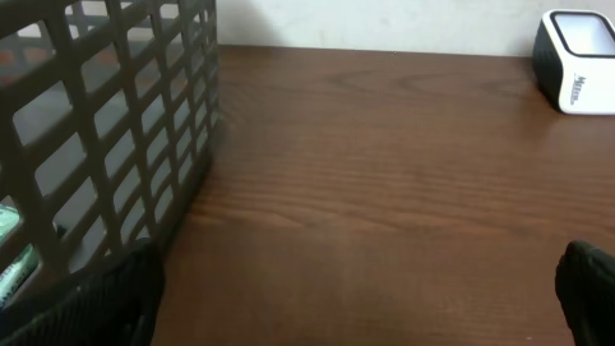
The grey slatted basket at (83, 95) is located 5.5 inches from the end effector's fingertips.
